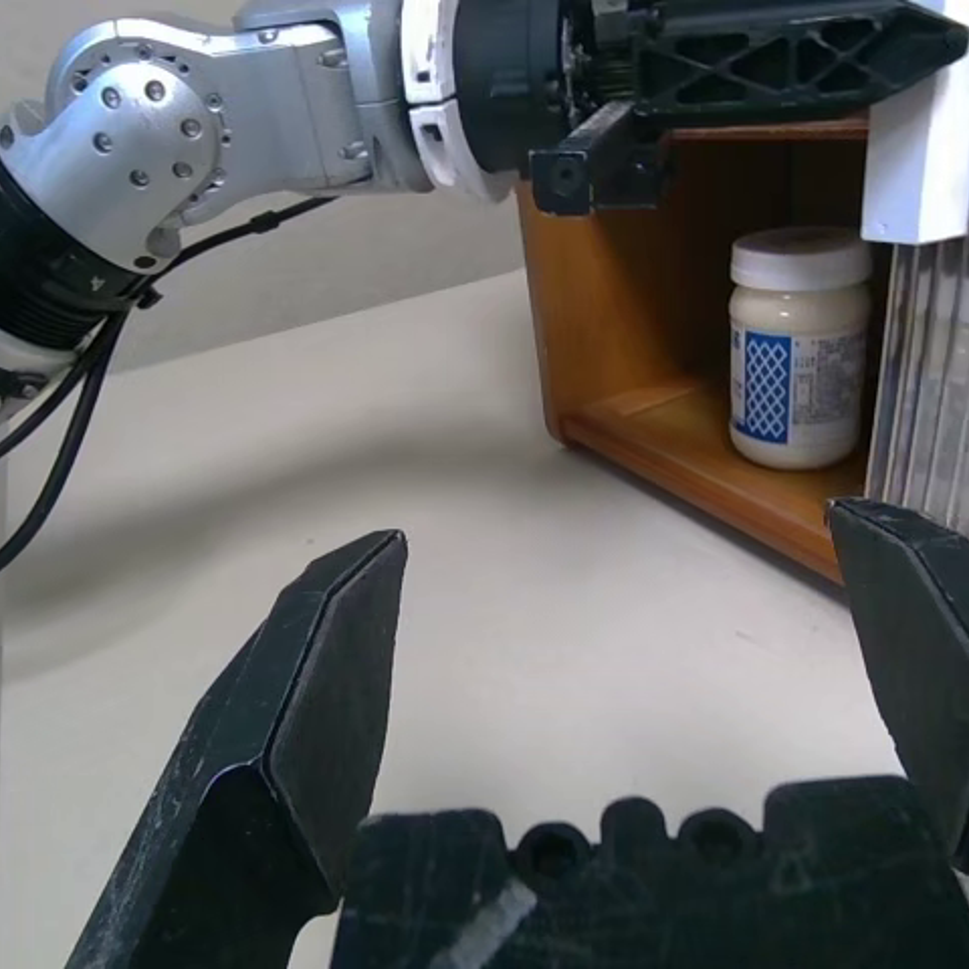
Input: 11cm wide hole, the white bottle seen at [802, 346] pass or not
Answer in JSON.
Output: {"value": true}
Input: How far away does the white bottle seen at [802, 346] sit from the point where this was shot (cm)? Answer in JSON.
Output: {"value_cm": 28.4}
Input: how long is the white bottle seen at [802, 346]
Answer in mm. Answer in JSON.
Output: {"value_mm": 92}
